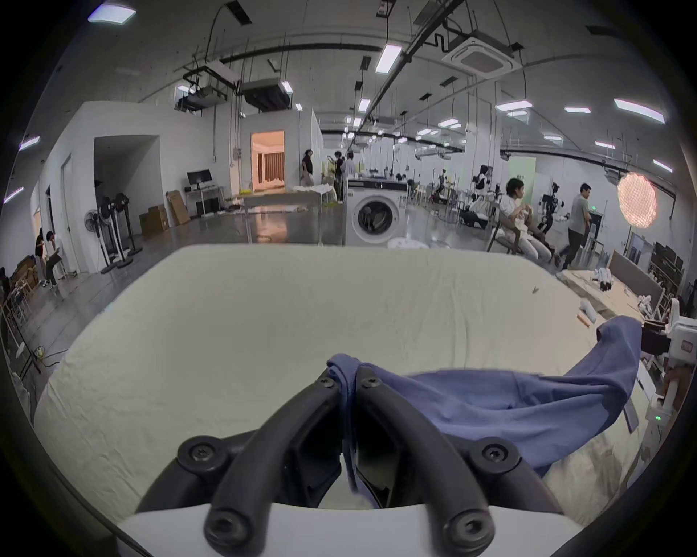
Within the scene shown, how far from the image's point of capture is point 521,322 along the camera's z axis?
1.507 feet

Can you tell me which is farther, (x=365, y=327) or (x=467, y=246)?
(x=467, y=246)

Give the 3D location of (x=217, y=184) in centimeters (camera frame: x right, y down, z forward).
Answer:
(-399.5, -290.6, 502.8)

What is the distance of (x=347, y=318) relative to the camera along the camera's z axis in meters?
0.481

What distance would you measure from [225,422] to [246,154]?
7.387 meters

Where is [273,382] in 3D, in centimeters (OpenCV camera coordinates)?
(-13.2, 18.0, 31.6)

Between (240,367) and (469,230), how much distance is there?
4.917m

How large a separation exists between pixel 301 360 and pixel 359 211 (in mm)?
1800

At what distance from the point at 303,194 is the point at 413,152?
689.7 cm

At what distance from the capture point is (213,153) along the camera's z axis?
4555mm

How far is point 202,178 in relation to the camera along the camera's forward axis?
420.4 centimetres

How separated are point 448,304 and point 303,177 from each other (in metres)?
6.502

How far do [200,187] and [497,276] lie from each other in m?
6.472

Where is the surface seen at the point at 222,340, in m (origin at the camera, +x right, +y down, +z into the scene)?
(-0.277, 0.136, 0.385)

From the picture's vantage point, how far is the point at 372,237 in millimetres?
2074

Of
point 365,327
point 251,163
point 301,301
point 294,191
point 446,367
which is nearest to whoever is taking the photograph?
point 446,367

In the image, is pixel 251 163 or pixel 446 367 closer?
pixel 446 367

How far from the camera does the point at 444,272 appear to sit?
0.726m

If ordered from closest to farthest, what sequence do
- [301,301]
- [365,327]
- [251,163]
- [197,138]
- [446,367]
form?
[446,367]
[365,327]
[301,301]
[197,138]
[251,163]

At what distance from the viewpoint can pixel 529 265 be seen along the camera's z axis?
2.897 ft

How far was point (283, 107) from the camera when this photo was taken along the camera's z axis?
4718 millimetres

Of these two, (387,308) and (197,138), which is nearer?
(387,308)

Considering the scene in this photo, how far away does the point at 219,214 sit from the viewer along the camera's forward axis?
4.707m
